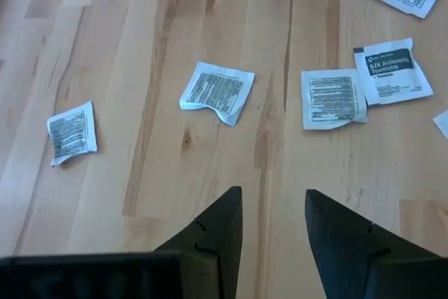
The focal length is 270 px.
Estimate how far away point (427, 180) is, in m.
0.197
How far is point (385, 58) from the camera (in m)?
0.225
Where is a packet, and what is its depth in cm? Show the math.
Position in the image: (393, 78)
Endpoints: (361, 78), (420, 66)
Span in the image = √((420 − 361)² + (78 − 66)²) = 60 px
Actual span ≈ 4.8 cm
Distance = focal length × actual span / span in the image = 270 × 4.8 / 60 = 21.6 cm
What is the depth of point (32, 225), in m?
0.236
